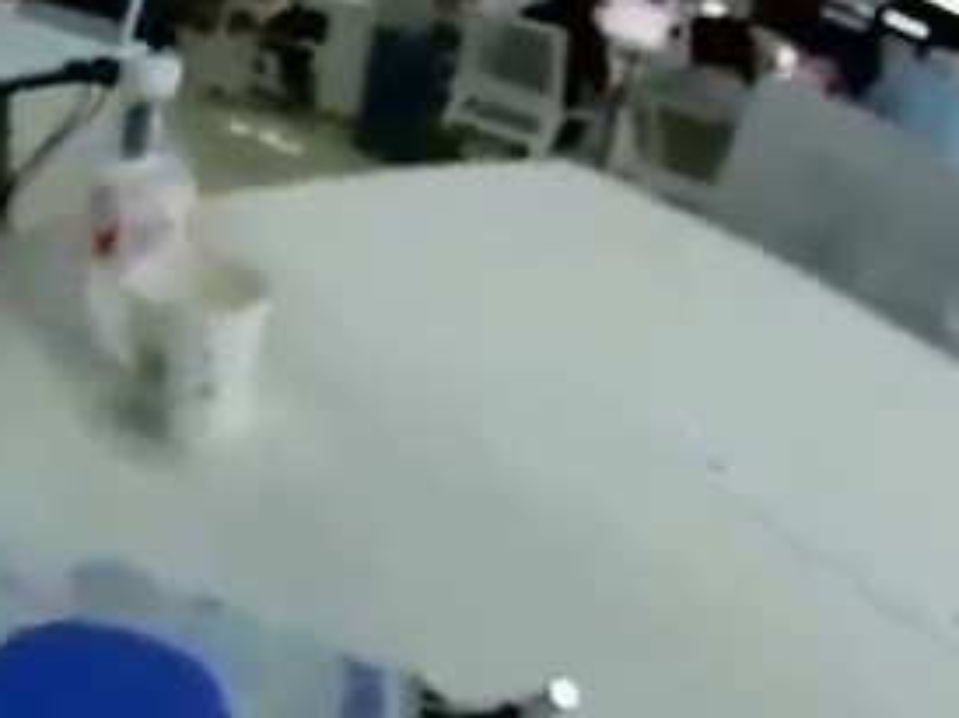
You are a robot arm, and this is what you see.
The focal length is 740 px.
**Need to know how long the paper cup at 197,390 is before moving on. [centimeters] Digits only.**
10.3

**Quick one: is the paper cup at 197,390 under 3 cm wide?**
no

